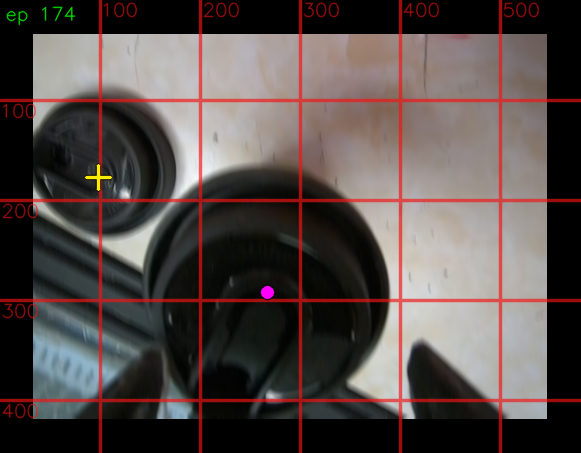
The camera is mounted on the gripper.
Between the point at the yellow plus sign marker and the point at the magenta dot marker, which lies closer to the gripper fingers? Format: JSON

{"answer": "point at the magenta dot marker"}

